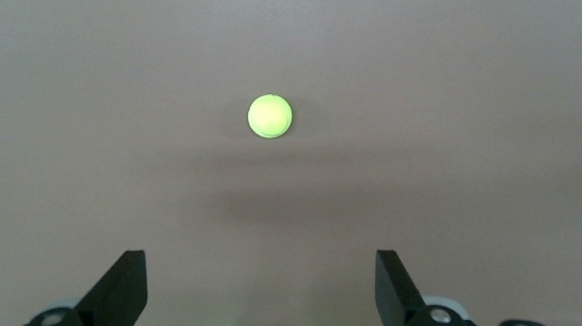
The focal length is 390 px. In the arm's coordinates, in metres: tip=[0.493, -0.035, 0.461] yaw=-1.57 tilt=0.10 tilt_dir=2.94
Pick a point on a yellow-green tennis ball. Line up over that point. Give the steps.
Yellow-green tennis ball: at (270, 112)
Going straight down, the gripper lands at: (285, 98)
Gap right in the picture ~ -0.021 m
Gap up in the picture ~ -0.017 m
Picture right, in the arm's axes = (cos(yaw), sin(yaw)) = (cos(-1.57), sin(-1.57)) = (0.001, -1.000)
Picture up, in the arm's axes = (-sin(yaw), cos(yaw)) = (1.000, 0.001)
Move = gap right * picture right + gap up * picture up = -0.021 * (0.001, -1.000) + (-0.017) * (1.000, 0.001) = (-0.017, 0.021) m
Goal = tip + move = (0.493, -0.035) + (-0.017, 0.021) = (0.476, -0.014) m
Length of the move = sqrt((-0.017)**2 + 0.021**2) = 0.027 m
Lined up to begin with (within 0.02 m)? 0.027 >= 0.02, so no
